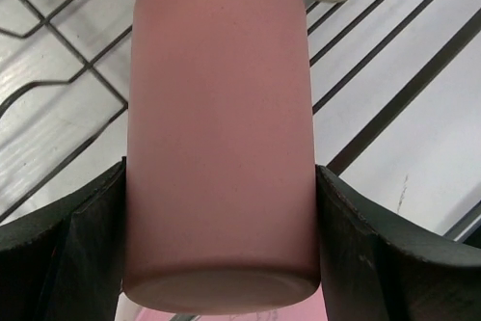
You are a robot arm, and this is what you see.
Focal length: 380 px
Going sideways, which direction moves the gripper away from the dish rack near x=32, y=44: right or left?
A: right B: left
A: right

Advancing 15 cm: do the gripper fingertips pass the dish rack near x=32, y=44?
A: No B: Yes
B: Yes

